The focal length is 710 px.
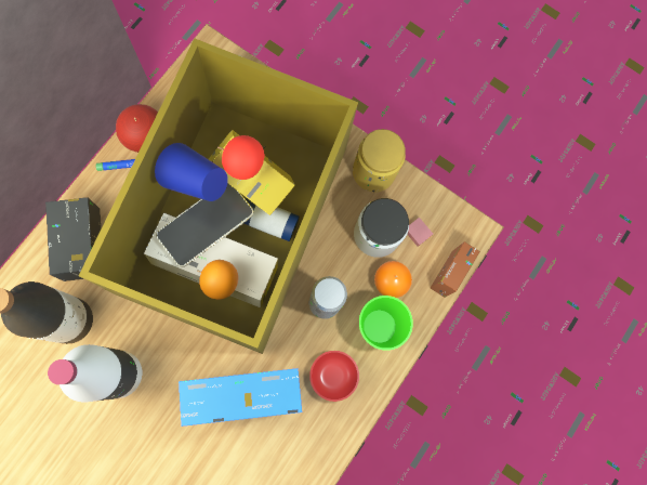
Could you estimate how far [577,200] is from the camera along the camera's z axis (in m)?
2.009

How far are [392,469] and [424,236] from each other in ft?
2.865

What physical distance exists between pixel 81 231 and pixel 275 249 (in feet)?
1.021

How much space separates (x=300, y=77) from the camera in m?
2.036

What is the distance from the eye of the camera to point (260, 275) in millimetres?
1116

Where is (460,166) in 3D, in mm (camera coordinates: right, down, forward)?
(391, -218, 2010)

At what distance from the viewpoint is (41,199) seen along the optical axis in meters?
1.852

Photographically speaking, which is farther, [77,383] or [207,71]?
[207,71]

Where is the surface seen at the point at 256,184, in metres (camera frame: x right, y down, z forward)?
(-0.102, -0.089, 1.088)

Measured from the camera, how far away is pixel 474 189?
1999 mm

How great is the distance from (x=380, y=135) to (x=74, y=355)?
1.821 feet

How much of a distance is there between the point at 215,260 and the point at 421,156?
1.071 m

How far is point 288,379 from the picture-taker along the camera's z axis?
0.954 metres

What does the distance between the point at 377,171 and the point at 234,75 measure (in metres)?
0.268

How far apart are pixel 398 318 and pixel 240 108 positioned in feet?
1.470

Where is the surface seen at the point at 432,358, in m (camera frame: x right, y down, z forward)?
(0.290, 0.310, 1.903)

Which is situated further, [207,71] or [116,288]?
[207,71]

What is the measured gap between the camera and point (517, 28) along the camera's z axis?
82.79 inches

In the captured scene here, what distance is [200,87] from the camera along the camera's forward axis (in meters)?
1.133

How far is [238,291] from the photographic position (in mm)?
1107
